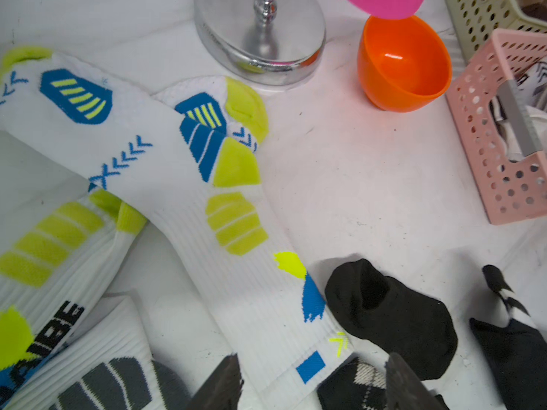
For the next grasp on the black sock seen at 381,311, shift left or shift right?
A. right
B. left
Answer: A
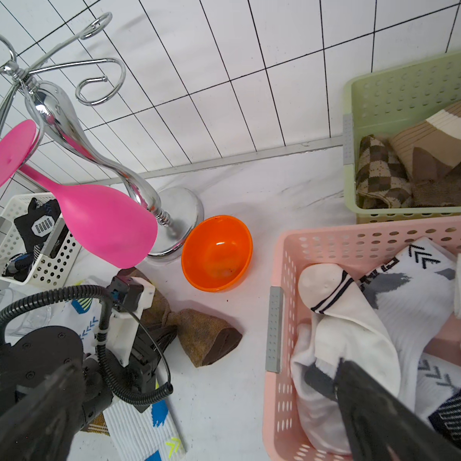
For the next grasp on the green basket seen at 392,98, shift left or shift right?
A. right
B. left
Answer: A
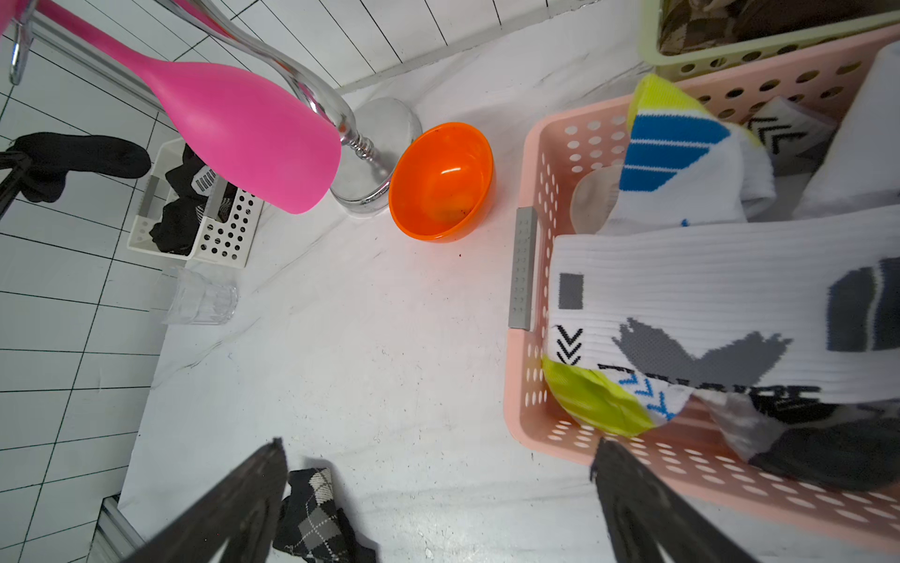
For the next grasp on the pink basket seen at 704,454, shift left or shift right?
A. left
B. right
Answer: B
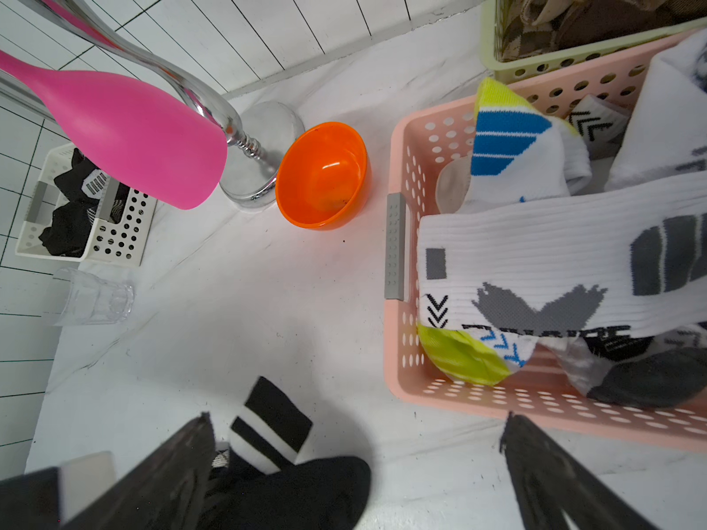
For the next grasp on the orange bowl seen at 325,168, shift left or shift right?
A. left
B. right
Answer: A
